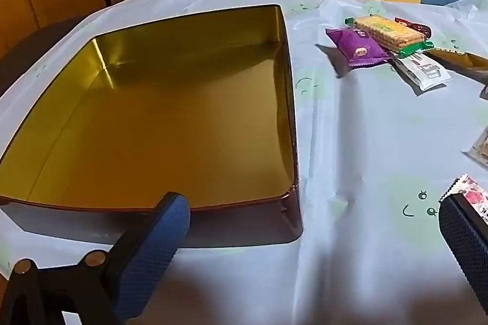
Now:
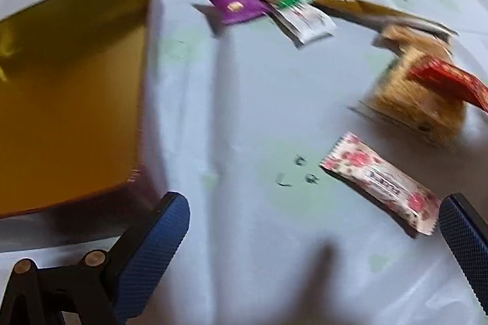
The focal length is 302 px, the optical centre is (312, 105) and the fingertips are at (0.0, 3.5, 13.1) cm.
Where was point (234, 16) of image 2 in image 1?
[360, 60]
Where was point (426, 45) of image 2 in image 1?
out of view
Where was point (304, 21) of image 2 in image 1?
[423, 71]
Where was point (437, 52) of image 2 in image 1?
out of view
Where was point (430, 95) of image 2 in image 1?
out of view
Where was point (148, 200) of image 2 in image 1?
[293, 215]
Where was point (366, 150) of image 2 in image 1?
[479, 189]
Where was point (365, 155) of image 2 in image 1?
[478, 194]
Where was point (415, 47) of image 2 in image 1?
out of view
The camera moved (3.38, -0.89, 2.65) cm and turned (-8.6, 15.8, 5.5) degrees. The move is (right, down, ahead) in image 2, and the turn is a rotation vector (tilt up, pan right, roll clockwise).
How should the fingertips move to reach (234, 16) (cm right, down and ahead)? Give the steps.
In image 1: (360, 60)
Lens distortion: too large to triangulate
Depth ≈ 28.9 cm
Right of the camera ≈ -7.8 cm
Down from the camera ≈ -9.0 cm
Offset = (right, down, depth) - fingertips = (-7.8, -9.0, 28.9) - (0.0, 3.5, 13.1) = (-7.8, -12.5, 15.8) cm
Between the fingers? no
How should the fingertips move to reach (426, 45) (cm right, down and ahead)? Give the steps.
In image 1: out of view, so can't triangulate
Depth ≈ 29.9 cm
Right of the camera ≈ 12.0 cm
Down from the camera ≈ -6.4 cm
Offset = (right, down, depth) - fingertips = (12.0, -6.4, 29.9) - (0.0, 3.5, 13.1) = (12.0, -9.9, 16.8) cm
Between the fingers? no
